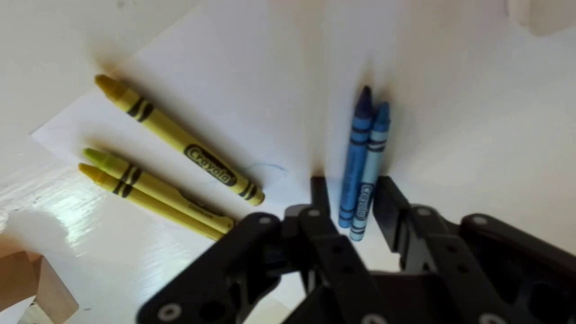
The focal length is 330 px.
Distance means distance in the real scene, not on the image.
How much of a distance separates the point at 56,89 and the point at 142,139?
1.41 inches

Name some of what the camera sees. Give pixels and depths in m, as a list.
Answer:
- darker blue crayon (354,166): 0.154 m
- single yellow crayon (175,137): 0.136 m

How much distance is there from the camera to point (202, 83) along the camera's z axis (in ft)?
0.425

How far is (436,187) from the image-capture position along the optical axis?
17.8 cm

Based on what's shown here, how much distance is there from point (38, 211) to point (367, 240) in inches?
7.14

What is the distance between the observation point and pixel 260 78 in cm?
13.0

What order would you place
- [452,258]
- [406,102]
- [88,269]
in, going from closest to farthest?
[452,258], [406,102], [88,269]

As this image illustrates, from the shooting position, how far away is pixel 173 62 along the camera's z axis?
12.3cm

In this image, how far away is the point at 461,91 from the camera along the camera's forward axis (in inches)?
5.52

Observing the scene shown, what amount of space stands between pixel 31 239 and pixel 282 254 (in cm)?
15.4

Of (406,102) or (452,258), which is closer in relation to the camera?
(452,258)

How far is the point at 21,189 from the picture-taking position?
0.519ft

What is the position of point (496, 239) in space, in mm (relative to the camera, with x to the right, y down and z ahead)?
(68, 25, 110)

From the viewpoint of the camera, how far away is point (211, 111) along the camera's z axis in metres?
0.138

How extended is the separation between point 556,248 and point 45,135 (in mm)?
196

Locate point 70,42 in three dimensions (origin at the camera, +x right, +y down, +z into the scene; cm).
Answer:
(-7.7, -4.2, 11.6)

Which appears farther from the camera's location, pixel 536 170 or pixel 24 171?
pixel 536 170

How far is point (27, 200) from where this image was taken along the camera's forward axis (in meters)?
0.163
